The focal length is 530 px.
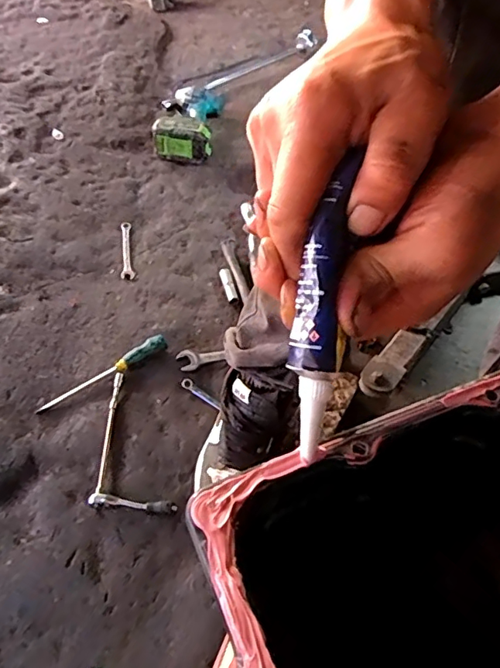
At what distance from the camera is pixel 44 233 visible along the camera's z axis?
3.672 feet

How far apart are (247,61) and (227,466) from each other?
1445mm

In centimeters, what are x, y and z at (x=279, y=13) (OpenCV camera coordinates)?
(10.7, -118.2, 194.5)

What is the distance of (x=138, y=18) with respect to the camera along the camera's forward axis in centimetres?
180.5

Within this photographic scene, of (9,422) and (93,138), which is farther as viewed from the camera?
(93,138)

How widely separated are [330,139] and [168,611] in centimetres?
69.1

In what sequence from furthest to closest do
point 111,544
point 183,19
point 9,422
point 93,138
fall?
point 183,19 → point 93,138 → point 9,422 → point 111,544

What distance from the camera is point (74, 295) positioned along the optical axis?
1.033 metres

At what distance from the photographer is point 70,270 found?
3.509 feet

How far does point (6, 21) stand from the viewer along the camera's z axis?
5.577 ft

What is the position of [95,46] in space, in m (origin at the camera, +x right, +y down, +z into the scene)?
(-0.477, -0.886, 1.628)

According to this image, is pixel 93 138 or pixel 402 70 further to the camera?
pixel 93 138

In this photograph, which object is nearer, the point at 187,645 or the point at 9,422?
the point at 187,645

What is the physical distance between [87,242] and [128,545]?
0.643m

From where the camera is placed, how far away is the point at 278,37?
6.059 ft

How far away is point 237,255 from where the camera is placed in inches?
44.74

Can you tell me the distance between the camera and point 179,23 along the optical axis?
1.835 m

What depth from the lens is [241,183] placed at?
129.4 centimetres

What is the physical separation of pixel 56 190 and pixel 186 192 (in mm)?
296

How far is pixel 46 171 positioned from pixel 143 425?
2.362ft

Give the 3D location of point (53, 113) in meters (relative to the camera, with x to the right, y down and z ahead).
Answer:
(-0.517, -0.580, 1.389)

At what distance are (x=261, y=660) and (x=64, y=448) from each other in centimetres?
72.1

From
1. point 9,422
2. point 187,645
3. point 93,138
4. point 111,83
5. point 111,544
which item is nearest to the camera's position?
point 187,645
